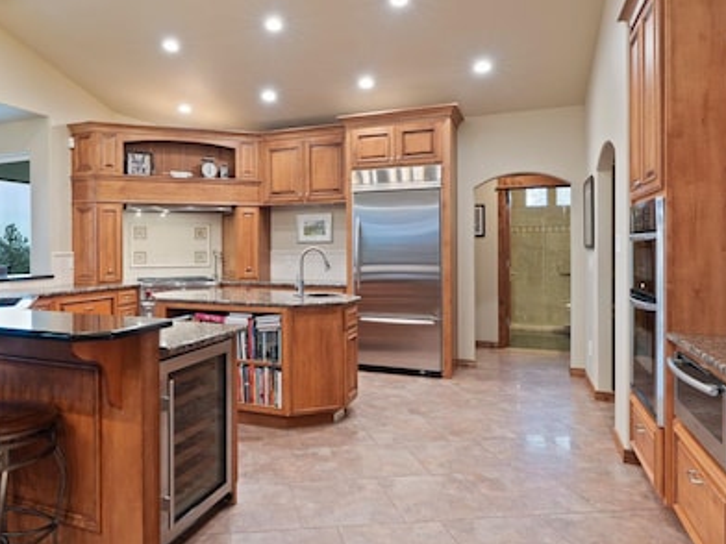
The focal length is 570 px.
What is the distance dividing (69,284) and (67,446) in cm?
406

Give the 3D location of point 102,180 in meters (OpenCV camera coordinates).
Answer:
(-2.84, -1.00, 5.82)

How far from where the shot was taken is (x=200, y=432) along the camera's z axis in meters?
2.57

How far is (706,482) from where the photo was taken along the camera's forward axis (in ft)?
7.67

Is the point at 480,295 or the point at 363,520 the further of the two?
the point at 480,295

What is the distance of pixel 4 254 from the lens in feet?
20.3

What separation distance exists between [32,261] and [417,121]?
4.37 m

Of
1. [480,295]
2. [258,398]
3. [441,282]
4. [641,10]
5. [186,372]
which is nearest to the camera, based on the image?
[186,372]

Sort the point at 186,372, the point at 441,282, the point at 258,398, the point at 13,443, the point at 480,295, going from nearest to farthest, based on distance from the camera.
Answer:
the point at 13,443, the point at 186,372, the point at 258,398, the point at 441,282, the point at 480,295

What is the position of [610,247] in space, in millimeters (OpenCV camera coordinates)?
(2024, -223, 5165)

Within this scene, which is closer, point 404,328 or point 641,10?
point 641,10

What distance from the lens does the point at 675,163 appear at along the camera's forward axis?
282cm

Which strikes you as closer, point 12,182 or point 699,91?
point 699,91

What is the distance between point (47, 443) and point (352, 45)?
427cm

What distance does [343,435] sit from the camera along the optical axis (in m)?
3.98

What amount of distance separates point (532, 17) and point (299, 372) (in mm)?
3388

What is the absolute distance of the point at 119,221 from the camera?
5954 millimetres

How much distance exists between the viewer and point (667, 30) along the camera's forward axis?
2.82 m

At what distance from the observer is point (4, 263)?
20.2 feet

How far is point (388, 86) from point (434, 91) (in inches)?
18.4

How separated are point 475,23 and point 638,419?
324cm

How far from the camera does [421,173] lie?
5743 millimetres

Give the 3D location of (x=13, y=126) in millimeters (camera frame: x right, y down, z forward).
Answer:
(-3903, -1627, 5788)
